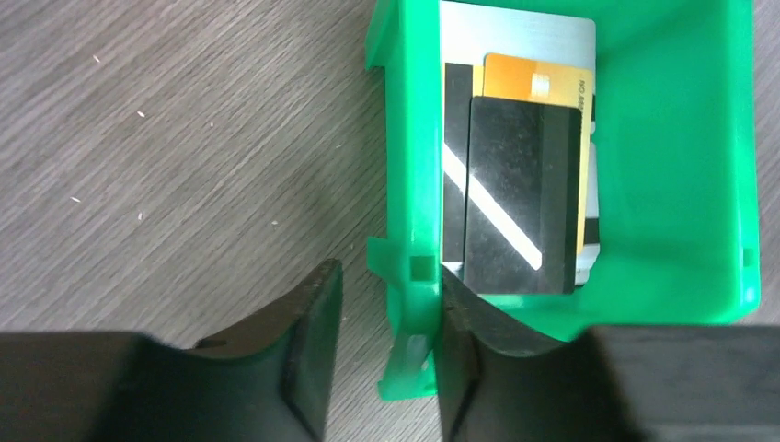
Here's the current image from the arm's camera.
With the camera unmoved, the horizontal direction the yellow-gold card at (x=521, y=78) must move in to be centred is left.
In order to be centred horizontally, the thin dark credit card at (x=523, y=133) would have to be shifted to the left.
